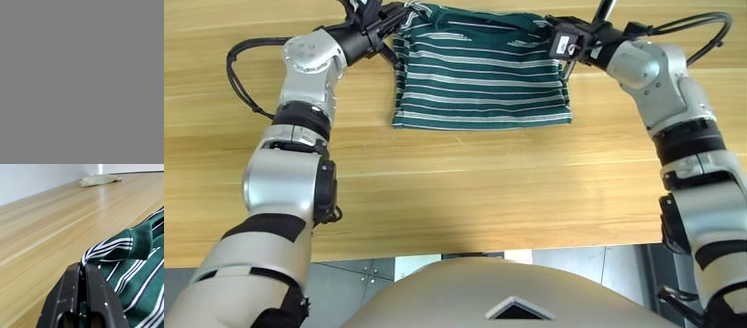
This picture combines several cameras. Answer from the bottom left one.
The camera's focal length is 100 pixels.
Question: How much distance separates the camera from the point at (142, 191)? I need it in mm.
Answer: 403

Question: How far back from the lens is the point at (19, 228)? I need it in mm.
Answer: 314

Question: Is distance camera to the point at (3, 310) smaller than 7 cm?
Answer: No.

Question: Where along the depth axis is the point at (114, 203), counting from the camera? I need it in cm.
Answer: 35.5

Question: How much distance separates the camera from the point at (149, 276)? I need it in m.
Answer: 0.122

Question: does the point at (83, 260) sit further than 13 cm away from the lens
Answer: No.

